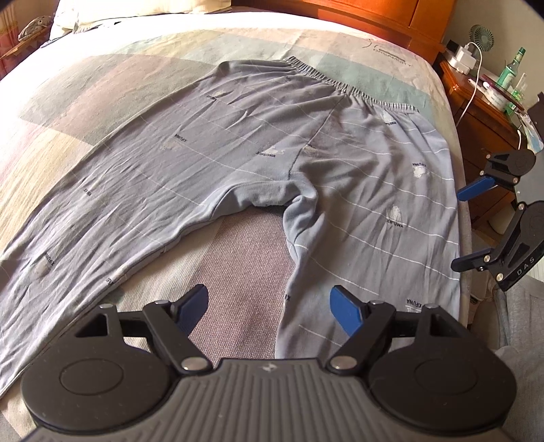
How much distance separates the camera from the spot at [125, 324], in centimeters?
It's roughly 8.4 cm from the lens.
Need to know the nearer one: the spot at [143, 430] or the spot at [355, 249].
The nearer one is the spot at [143, 430].
camera to the spot at [330, 259] distance pls
Answer in centimeters.
That's 21.3 cm.
Between the spot at [143, 430] and the spot at [214, 92], how far is it, in centimeters?
It comes to 36.6 cm.
Need depth of the spot at [214, 92] from the camera. Answer in centimeters.
It's about 31.3 cm away.
